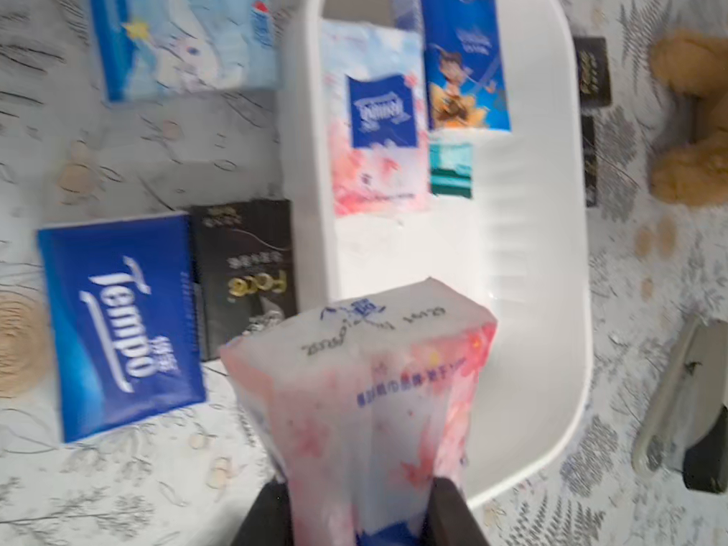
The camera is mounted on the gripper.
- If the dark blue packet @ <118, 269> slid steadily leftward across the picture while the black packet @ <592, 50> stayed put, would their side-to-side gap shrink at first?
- No
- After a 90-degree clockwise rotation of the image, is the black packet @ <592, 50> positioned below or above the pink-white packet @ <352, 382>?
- Below
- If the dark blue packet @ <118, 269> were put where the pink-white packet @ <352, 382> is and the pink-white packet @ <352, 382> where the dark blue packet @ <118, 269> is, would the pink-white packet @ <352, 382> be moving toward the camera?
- No
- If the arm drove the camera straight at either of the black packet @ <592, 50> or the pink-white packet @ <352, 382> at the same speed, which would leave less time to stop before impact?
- The pink-white packet
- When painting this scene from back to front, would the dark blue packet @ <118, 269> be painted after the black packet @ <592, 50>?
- Yes
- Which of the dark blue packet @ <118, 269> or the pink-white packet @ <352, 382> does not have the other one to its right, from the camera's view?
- The pink-white packet
